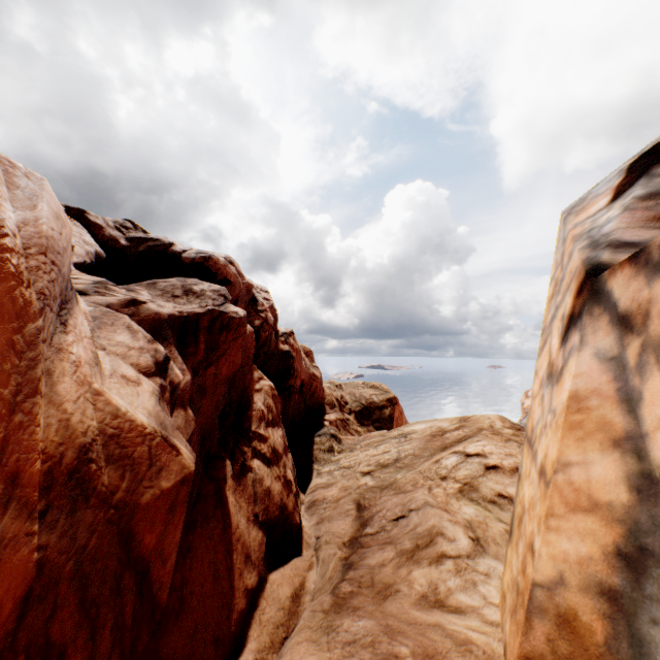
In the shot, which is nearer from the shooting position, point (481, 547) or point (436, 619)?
point (436, 619)

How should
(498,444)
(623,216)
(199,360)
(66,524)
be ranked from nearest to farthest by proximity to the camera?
(66,524), (623,216), (199,360), (498,444)

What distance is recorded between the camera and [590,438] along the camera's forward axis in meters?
3.63

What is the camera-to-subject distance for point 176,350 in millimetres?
7910

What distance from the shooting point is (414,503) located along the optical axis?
9352mm

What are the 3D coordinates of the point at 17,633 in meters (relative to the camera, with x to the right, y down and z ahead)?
(-1.32, 1.28, 1.39)

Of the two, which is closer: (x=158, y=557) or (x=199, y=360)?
(x=158, y=557)

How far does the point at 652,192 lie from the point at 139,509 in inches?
332

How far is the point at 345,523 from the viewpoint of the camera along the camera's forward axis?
35.3ft

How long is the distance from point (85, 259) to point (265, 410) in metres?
7.86

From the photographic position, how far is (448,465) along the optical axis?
11891mm

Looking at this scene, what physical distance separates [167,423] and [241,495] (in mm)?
7285

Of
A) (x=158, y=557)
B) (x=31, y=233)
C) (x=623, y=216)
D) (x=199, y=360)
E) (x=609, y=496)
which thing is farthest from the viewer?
(x=199, y=360)

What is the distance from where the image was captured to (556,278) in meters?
7.23

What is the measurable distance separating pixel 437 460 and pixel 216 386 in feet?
28.0

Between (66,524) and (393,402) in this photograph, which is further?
(393,402)

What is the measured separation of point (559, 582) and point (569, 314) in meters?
3.79

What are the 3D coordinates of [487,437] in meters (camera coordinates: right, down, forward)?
(6.00, 4.11, 12.59)

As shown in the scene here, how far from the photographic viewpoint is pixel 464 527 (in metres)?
7.82

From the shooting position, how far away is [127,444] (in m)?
2.34

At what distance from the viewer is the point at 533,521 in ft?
15.6

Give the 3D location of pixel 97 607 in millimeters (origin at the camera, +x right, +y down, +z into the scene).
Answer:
(-1246, 1489, 1768)

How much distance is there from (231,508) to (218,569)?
5.30 ft
